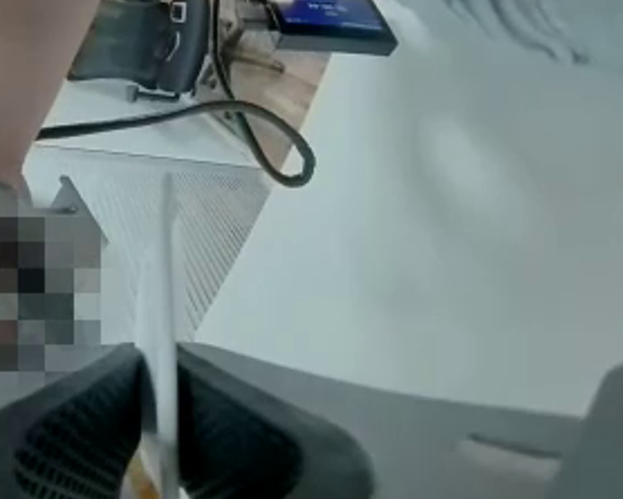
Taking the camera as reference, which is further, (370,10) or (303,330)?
(303,330)

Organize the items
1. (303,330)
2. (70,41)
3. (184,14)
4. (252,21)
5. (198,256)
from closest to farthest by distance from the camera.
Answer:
(70,41)
(252,21)
(303,330)
(198,256)
(184,14)

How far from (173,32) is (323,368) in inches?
81.00

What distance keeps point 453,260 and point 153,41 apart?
205.0 centimetres

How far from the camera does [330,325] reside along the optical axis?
1.391 ft

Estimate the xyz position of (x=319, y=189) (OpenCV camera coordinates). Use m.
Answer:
(0.011, -0.073, 0.433)

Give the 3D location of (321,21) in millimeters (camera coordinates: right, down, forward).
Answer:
(23, -187, 259)

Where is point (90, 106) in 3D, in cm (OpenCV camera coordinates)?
(-105.7, -71.9, 133.6)

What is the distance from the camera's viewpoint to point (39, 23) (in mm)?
104

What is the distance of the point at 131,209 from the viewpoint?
0.907 meters

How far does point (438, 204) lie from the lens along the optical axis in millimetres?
332

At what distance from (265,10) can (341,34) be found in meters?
0.067

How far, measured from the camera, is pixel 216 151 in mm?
1617

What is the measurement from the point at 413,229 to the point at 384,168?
69 millimetres

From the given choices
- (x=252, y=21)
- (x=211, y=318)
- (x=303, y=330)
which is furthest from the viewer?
(x=211, y=318)

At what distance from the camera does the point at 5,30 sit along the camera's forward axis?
0.092 m

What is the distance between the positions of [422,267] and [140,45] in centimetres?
202.2

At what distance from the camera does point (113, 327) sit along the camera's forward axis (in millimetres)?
598

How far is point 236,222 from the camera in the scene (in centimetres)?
118.0

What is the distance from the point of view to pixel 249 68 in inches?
77.85

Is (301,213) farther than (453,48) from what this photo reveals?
Yes

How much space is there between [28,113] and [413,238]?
1.100 feet

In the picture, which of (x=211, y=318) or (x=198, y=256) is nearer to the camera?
(x=211, y=318)
